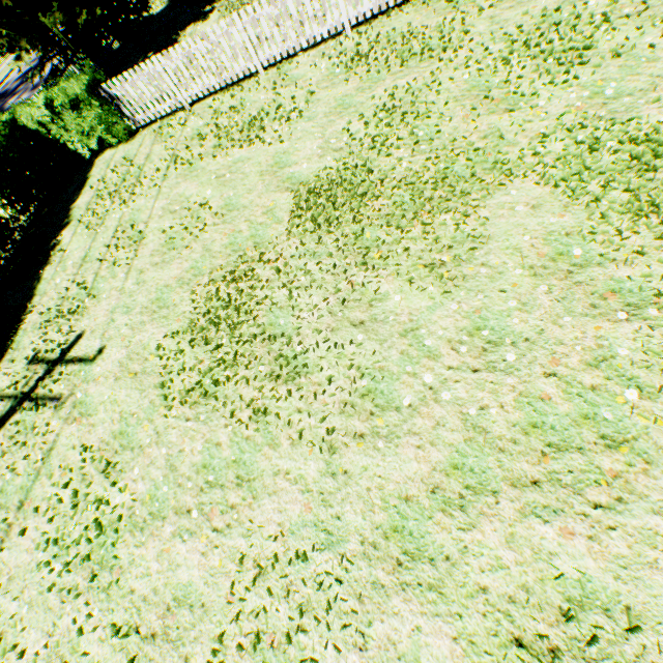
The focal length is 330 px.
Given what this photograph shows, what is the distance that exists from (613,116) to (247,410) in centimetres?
667

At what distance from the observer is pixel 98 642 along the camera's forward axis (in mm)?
3883

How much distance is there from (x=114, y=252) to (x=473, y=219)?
771cm

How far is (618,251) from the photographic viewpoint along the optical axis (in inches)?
152

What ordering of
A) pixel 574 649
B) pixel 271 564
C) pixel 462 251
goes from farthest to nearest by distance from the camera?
pixel 462 251
pixel 271 564
pixel 574 649

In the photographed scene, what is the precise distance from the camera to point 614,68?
5.12 meters

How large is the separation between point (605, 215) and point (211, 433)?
5838 mm

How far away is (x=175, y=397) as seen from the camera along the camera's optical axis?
16.8 ft

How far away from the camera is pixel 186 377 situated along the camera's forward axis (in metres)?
5.25

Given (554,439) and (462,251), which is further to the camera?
(462,251)

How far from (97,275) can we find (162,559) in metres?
6.26

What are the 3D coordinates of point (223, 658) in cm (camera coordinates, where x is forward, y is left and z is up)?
(339, 111, -335)

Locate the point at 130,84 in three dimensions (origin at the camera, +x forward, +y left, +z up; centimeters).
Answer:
(931, 566, 694)

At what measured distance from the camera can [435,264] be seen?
182 inches

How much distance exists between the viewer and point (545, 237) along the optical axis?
14.0ft

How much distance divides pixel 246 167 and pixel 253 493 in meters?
6.68

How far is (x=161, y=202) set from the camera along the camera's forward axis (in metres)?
8.04

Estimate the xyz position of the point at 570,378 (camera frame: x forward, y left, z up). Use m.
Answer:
(3.46, -2.49, -0.49)

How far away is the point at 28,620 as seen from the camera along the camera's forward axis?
4.31 m

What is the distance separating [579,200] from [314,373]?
4.16 m

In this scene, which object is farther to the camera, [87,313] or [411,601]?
[87,313]

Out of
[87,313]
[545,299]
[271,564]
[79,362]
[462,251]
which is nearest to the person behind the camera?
[271,564]
